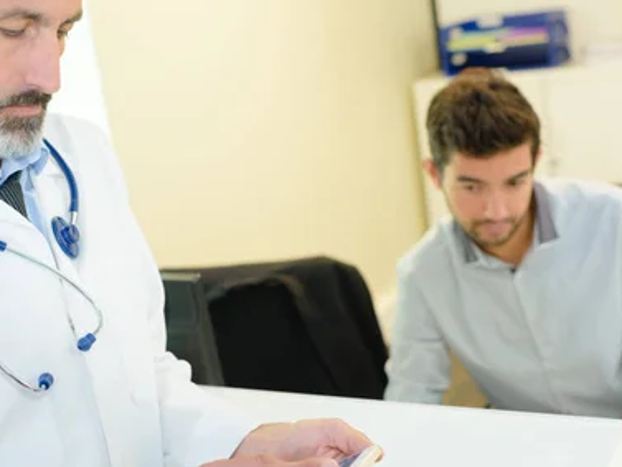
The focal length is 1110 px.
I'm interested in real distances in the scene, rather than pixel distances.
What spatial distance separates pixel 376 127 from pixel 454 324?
225 centimetres

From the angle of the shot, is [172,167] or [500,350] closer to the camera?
[500,350]

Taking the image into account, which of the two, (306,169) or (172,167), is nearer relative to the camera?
(172,167)

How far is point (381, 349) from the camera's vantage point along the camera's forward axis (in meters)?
2.25

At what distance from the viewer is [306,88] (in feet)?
12.7

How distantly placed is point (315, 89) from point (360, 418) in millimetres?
2671

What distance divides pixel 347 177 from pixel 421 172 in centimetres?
69

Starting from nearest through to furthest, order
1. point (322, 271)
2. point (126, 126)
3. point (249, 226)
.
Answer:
point (322, 271)
point (126, 126)
point (249, 226)

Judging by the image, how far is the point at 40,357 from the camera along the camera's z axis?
122 centimetres

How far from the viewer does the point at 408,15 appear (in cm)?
460

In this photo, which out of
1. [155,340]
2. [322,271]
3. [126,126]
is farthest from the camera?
[126,126]

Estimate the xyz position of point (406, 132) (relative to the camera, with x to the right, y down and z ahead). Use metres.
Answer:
(0.39, -0.41, 4.60)

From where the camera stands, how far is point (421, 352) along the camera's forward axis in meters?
2.17

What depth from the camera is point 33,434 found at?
3.97ft

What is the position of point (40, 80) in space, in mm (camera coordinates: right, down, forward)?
(-299, -170, 1211)

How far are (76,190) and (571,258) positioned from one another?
1.08m

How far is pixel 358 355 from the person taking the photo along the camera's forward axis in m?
2.21

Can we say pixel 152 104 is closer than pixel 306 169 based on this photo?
Yes

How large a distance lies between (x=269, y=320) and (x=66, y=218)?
80 cm

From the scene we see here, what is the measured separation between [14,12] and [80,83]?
1.67 m

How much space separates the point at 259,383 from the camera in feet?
7.16

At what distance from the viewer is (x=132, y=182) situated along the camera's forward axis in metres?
2.96

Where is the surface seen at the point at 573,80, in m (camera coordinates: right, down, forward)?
(0.98, -0.57, 4.20)
